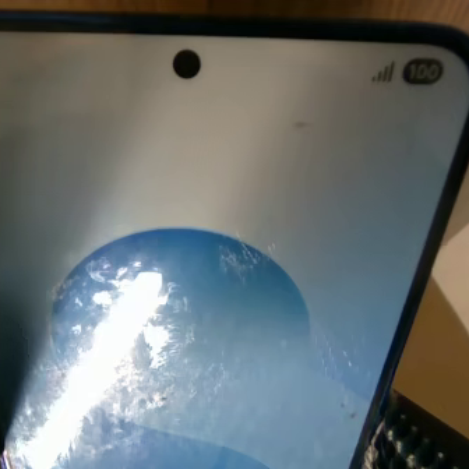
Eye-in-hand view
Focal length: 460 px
Which horizontal and vertical shift centers the end effector on the phone at x=190, y=173? A rough figure will do.
Approximately 0 cm right and 5 cm up.

